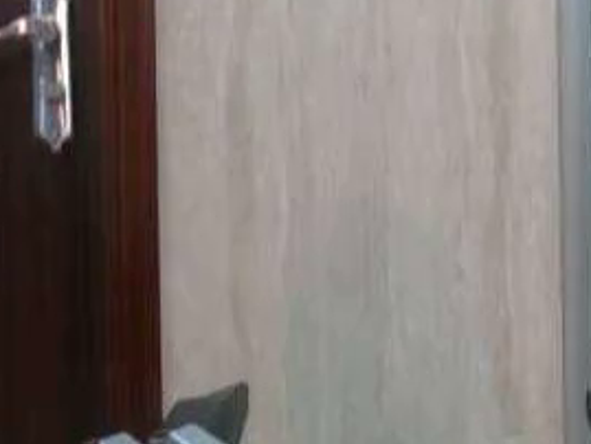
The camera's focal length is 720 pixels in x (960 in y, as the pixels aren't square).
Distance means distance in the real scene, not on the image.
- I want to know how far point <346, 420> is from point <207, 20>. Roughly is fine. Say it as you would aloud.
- thirty-eight centimetres
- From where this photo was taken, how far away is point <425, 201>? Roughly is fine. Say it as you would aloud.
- eighty-six centimetres
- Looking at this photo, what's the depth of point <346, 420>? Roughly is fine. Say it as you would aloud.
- eighty-five centimetres
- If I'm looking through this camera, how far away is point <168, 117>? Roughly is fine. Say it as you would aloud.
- eighty-one centimetres
